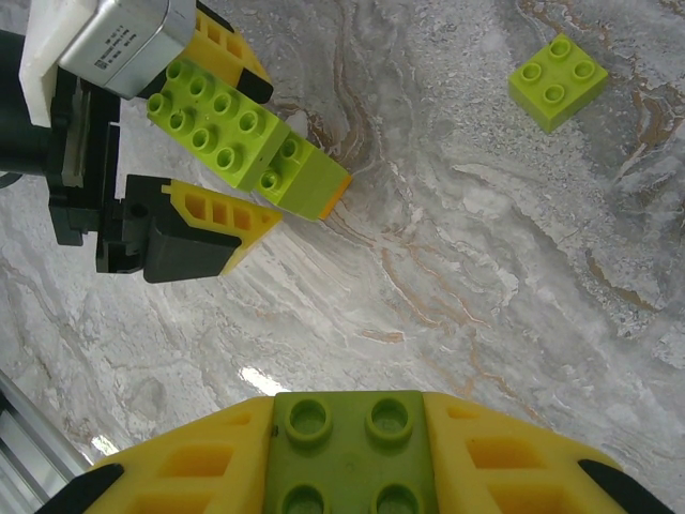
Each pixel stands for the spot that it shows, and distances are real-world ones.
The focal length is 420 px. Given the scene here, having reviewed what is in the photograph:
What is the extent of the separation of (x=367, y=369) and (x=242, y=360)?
0.086 metres

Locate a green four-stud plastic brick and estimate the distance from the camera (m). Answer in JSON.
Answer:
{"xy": [347, 455], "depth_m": 0.073}

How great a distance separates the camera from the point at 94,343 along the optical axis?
1.068 ft

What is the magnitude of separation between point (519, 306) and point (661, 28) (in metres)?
0.152

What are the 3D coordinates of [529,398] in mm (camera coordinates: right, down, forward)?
(91, 69, 204)

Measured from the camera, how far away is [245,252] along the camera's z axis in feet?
0.629

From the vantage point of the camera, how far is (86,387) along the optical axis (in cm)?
32.3

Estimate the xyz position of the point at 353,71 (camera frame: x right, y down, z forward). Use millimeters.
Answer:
(6, -119, 266)

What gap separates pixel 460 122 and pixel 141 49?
0.165 m

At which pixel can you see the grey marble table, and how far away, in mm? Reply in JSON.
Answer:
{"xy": [483, 321], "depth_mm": 217}

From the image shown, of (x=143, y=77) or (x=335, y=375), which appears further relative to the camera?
(x=335, y=375)

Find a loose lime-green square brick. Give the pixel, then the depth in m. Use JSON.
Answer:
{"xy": [557, 80], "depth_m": 0.200}

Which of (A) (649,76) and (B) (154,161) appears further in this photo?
(B) (154,161)

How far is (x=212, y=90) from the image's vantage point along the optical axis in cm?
17.6

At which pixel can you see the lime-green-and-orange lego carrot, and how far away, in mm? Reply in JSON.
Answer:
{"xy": [214, 119], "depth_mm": 177}

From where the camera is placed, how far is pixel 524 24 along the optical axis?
227mm

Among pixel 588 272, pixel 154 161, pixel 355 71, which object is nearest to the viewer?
pixel 588 272

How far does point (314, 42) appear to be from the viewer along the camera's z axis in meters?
0.281

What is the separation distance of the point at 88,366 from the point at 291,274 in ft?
0.635

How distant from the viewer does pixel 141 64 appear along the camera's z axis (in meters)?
0.140

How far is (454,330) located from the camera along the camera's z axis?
8.74 inches
